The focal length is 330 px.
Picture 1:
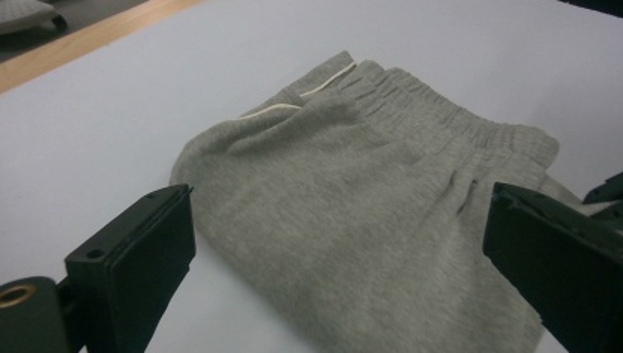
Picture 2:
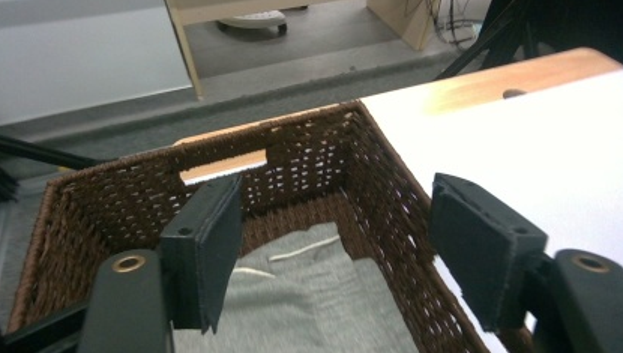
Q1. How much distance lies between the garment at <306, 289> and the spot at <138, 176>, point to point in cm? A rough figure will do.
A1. approximately 16 cm

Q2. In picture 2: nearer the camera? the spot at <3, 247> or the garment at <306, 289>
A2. the garment at <306, 289>

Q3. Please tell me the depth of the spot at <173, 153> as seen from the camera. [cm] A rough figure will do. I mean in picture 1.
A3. approximately 26 cm

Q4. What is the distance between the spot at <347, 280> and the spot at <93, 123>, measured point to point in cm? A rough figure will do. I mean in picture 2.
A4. approximately 148 cm

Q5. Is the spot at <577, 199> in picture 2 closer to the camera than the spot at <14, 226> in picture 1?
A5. no

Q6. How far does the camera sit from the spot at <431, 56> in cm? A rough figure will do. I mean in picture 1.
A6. approximately 32 cm

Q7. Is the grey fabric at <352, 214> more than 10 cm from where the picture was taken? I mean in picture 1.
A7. yes

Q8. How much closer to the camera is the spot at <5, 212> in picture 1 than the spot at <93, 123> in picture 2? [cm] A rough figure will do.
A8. 113 cm

